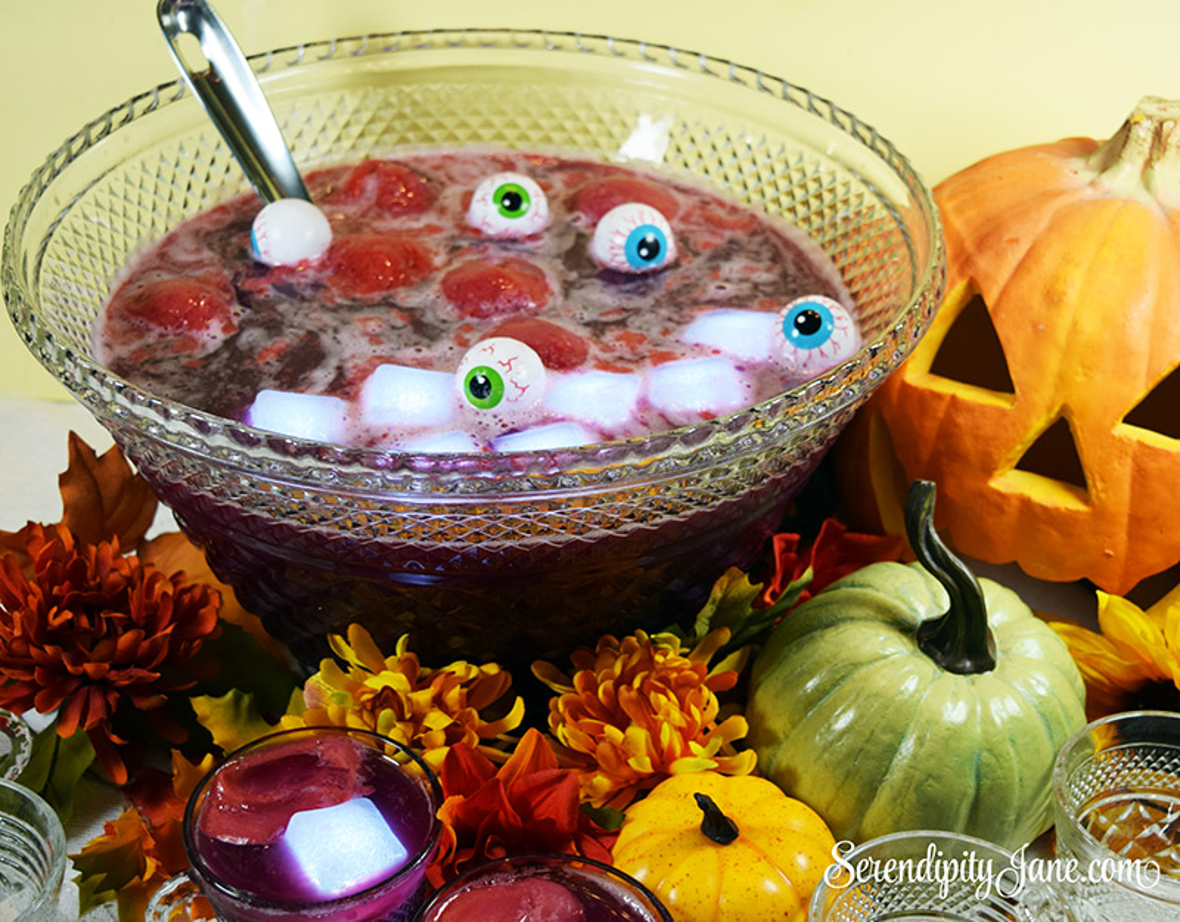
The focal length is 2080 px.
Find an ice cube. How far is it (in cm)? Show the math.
Position in the image: (342, 847)
Endpoints: (282, 843), (407, 850)
Span in the image = √((407 − 282)² + (850 − 843)²) = 125 px
Physical span ≈ 3.8 cm
Distance = focal length × physical span / span in the image = 2080 × 3.8 / 125 = 63.2 cm
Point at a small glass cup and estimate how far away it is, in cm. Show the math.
Position in the image: (545, 884)
Endpoints: (429, 899), (651, 893)
Span in the image = √((651 − 429)² + (899 − 893)²) = 222 px
Physical span ≈ 6.7 cm
Distance = focal length × physical span / span in the image = 2080 × 6.7 / 222 = 62.8 cm
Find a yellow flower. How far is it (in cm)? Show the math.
Position in the image: (406, 698)
Endpoints: (306, 683), (521, 716)
Span in the image = √((521 − 306)² + (716 − 683)²) = 218 px
Physical span ≈ 7.5 cm
Distance = focal length × physical span / span in the image = 2080 × 7.5 / 218 = 71.6 cm
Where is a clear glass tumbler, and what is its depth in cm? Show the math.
Position in the image: (932, 882)
Endpoints: (820, 882), (1053, 891)
Span in the image = √((1053 − 820)² + (891 − 882)²) = 233 px
Physical span ≈ 7.6 cm
Distance = focal length × physical span / span in the image = 2080 × 7.6 / 233 = 67.8 cm
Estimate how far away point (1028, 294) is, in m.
0.82
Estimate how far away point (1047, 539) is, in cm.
84.0
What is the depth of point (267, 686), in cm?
78.4
